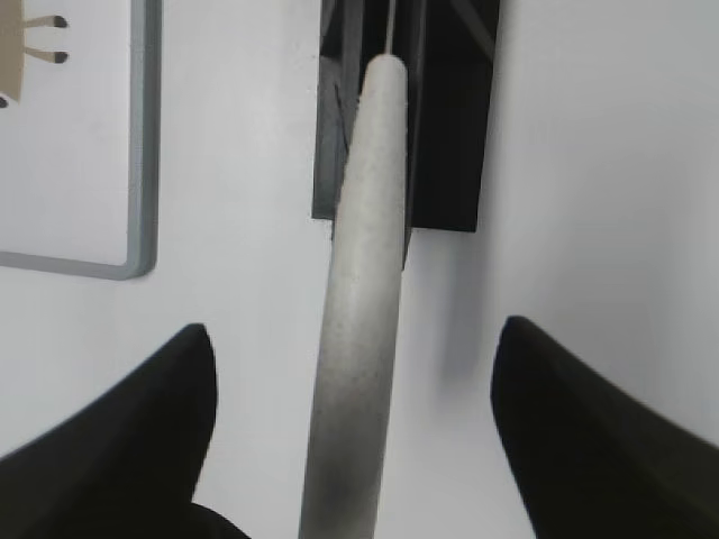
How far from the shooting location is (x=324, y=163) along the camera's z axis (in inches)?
10.50

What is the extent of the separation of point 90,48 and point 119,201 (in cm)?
7.4

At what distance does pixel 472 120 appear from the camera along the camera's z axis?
256 mm

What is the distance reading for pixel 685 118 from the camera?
25.1 cm

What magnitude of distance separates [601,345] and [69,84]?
0.29 metres

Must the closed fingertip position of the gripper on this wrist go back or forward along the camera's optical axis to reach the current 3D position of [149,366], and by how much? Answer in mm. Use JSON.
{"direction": "back", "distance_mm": 25}

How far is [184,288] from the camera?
0.29m

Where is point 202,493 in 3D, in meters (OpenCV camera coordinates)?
(-0.089, 0.137, 0.311)

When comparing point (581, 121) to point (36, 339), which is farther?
point (36, 339)

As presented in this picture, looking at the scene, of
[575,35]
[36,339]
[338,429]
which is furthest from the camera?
[36,339]

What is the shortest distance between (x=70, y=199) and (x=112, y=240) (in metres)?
0.03

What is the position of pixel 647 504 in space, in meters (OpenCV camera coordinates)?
(0.033, 0.029, 0.063)

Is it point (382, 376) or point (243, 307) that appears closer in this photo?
point (382, 376)

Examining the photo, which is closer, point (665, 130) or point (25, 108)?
point (665, 130)

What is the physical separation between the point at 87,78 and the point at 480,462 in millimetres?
277

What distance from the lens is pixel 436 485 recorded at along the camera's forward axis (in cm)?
29.6

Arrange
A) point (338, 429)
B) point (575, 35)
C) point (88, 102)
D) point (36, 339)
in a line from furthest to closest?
point (36, 339), point (88, 102), point (575, 35), point (338, 429)

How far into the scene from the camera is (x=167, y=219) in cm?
28.4

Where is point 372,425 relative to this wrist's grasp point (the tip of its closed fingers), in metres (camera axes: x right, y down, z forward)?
(0.004, 0.017, 0.012)

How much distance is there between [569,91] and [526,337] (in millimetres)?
183

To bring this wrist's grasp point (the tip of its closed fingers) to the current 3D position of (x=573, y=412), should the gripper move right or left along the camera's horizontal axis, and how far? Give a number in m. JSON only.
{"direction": "right", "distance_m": 0.033}

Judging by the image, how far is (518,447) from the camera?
0.355 feet

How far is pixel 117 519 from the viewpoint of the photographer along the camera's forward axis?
7.5cm

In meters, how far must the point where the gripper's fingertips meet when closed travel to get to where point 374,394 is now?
0.02

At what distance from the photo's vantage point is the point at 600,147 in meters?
0.26

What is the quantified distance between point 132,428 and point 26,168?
25.3cm

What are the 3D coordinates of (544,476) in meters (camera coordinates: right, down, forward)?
(0.032, 0.040, 0.096)
